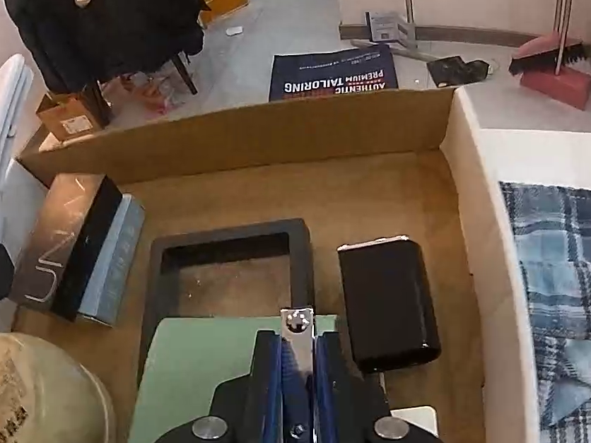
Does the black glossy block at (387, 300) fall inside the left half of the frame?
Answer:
no
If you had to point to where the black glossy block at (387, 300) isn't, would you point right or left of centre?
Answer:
left
